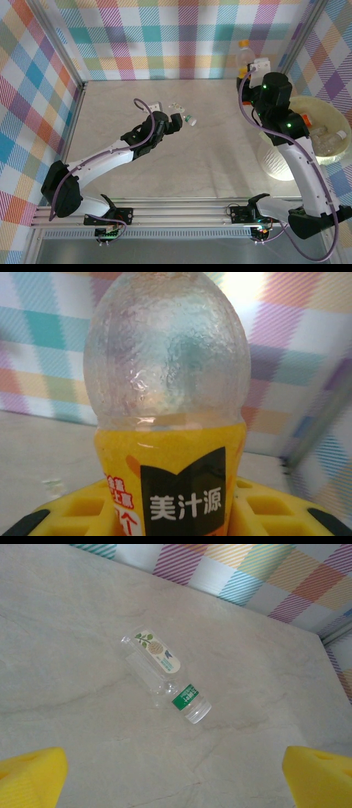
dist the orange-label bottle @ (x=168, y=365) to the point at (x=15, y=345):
25.8 inches.
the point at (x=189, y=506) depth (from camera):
2.3 inches.
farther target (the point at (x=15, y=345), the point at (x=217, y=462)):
The point at (x=15, y=345).
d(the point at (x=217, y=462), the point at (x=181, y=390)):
0.9 inches.
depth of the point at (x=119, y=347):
2.8 inches.
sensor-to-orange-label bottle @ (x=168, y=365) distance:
2.7 inches.
